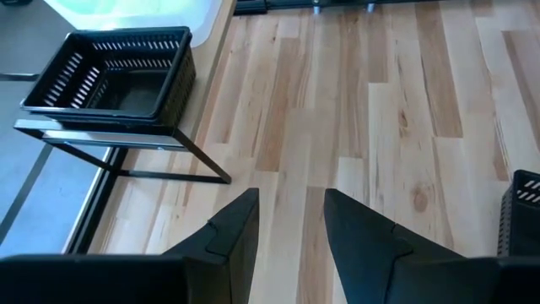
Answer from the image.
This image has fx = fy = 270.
Side offset from my fingertips to the black basket located at (523, 212)? Measure in metres. right by 0.302
Should the gripper go up or down in the onboard camera view so it's aimed squarely at the black basket located at (523, 212)? down
Where along the depth axis is the black basket located at (523, 212), counting from the camera? Measure in metres. Number only. 0.336
